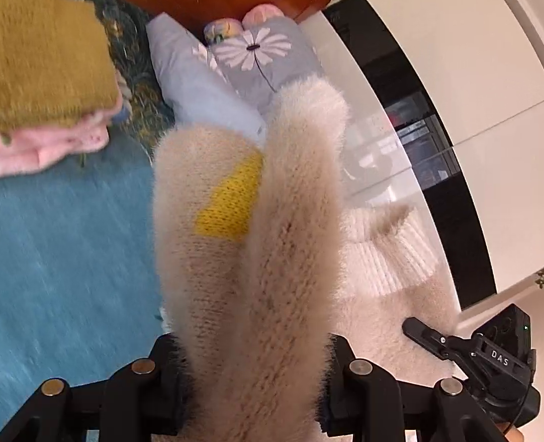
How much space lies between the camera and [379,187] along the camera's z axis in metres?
1.654

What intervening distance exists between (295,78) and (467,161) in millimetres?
1183

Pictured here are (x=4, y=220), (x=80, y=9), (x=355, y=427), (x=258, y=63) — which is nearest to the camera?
(x=355, y=427)

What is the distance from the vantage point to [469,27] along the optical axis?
1239mm

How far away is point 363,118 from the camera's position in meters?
1.579

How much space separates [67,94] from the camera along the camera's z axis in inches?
8.97

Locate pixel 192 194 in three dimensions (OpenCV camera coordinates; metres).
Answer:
(-0.028, -0.009, 0.107)

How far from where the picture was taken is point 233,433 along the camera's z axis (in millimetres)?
64

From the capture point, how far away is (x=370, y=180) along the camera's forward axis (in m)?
1.654

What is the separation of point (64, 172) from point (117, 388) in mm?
344

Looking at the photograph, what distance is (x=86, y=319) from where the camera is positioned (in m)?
0.267

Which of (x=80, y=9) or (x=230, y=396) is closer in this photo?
(x=230, y=396)

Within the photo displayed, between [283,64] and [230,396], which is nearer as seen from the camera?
[230,396]

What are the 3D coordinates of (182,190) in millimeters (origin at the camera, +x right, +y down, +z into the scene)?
(-32, -11, 108)

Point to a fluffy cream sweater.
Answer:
(268, 255)

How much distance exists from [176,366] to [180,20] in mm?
1071

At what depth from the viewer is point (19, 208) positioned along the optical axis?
23.8 cm

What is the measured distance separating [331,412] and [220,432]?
0.092ft
